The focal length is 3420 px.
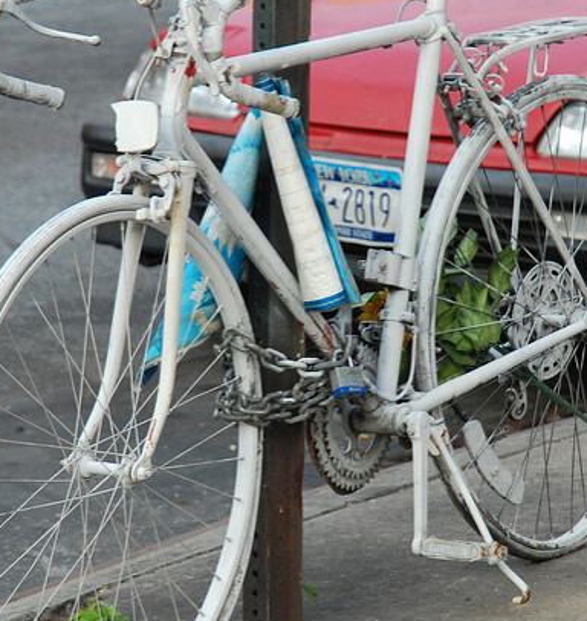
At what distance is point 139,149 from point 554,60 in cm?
377

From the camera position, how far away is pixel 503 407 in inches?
287

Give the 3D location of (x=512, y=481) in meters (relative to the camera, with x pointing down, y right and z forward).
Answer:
(0.36, 0.46, 7.19)

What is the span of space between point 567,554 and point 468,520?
2.31 ft

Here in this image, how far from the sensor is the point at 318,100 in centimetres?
956

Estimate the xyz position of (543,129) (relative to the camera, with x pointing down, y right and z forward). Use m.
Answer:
(-0.45, 0.62, 8.46)

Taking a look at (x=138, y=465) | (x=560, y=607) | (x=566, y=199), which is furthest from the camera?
(x=566, y=199)

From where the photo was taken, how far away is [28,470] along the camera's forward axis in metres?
9.10

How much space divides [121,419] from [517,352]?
1032 millimetres

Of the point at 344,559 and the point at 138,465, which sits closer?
the point at 138,465

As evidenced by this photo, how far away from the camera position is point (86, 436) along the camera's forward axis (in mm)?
5693

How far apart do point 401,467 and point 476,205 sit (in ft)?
6.17

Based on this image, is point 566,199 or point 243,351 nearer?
point 243,351

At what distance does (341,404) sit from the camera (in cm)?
644

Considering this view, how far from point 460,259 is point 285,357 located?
769 millimetres

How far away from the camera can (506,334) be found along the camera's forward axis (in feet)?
23.1

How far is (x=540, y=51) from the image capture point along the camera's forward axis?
24.3 feet

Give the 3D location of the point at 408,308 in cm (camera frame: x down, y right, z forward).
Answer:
(0, 22, 645)

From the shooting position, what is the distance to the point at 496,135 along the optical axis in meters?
6.79

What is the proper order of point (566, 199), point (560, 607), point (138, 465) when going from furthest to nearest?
point (566, 199), point (560, 607), point (138, 465)

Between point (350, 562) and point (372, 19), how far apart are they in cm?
272

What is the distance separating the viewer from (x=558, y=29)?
6988 mm

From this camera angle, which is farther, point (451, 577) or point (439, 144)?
point (439, 144)
